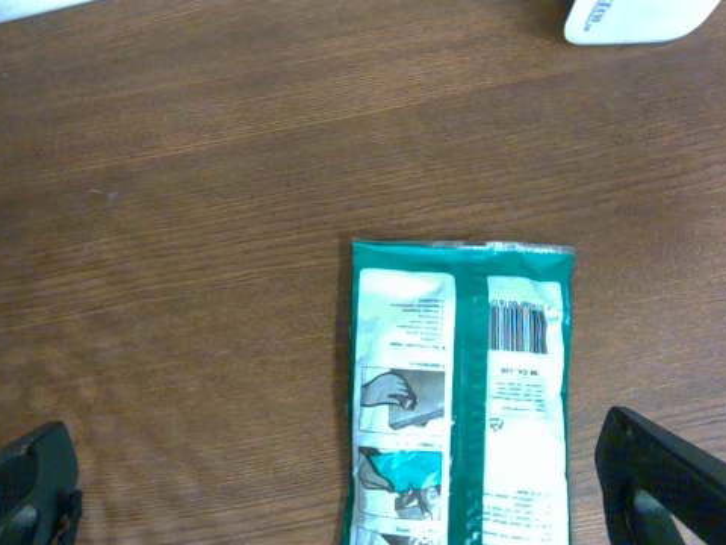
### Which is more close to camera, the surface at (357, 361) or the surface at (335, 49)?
surface at (357, 361)

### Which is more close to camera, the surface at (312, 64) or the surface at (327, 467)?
surface at (327, 467)

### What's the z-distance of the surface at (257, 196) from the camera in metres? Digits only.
0.349

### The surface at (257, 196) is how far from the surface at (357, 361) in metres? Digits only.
0.137

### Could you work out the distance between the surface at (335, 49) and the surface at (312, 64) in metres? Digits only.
0.021

